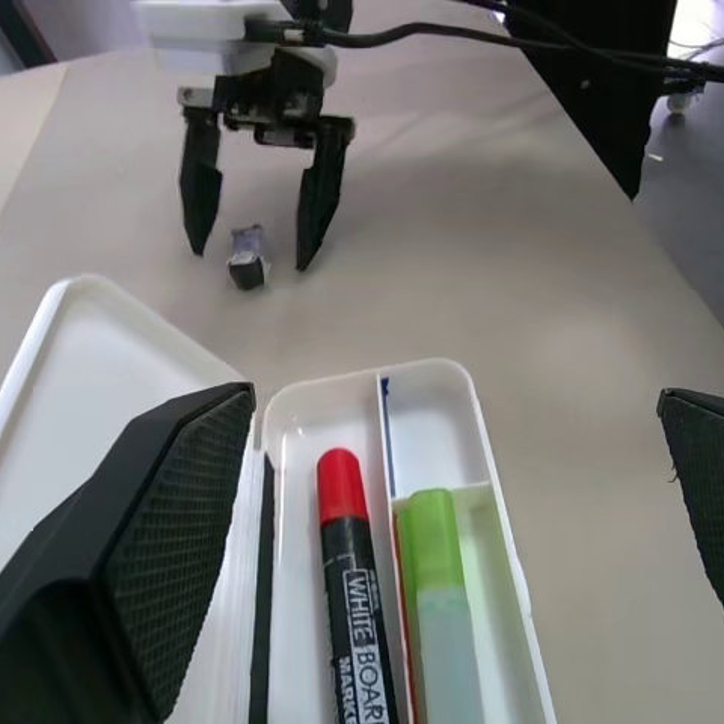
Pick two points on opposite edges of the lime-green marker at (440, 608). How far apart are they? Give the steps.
True size ≈ 1.5 cm
Endpoints: (415, 611), (468, 605)
Size in pixels = √((468 - 415)² + (611 - 605)²) = 53 px
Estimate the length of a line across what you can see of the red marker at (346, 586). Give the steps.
True size ≈ 1.6 cm
Endpoints: (325, 589), (378, 584)
Size in pixels = √((378 - 325)² + (589 - 584)²) = 53 px
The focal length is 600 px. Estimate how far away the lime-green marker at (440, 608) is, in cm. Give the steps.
Depth = focal length × true size / size in pixels = 600 × 1.5 / 53 = 17.0 cm
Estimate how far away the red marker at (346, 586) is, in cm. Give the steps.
Depth = focal length × true size / size in pixels = 600 × 1.6 / 53 = 18.1 cm
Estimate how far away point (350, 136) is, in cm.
31.3
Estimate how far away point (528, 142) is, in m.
0.38
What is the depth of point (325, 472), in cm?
21.3
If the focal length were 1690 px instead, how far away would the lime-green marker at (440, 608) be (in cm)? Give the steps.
Depth = focal length × true size / size in pixels = 1690 × 1.5 / 53 = 47.8 cm
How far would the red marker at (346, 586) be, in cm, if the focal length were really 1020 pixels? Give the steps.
Depth = focal length × true size / size in pixels = 1020 × 1.6 / 53 = 30.8 cm
